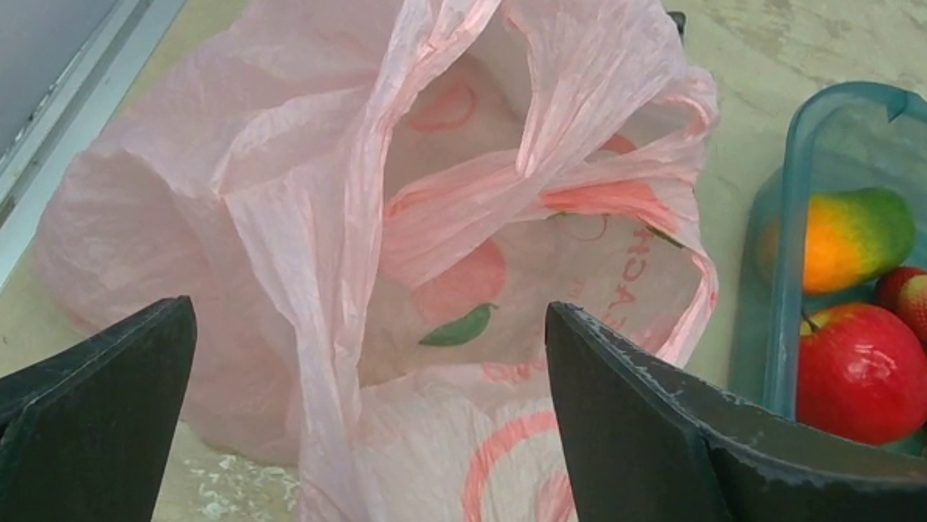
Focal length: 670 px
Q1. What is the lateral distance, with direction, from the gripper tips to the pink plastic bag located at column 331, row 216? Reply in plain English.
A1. To line the gripper up with the pink plastic bag located at column 331, row 216, it needs to move 1.3 cm to the left.

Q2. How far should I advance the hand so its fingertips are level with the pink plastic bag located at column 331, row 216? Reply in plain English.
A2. The remaining forward travel before the fingers are even with the pink plastic bag located at column 331, row 216 is 4.8 cm.

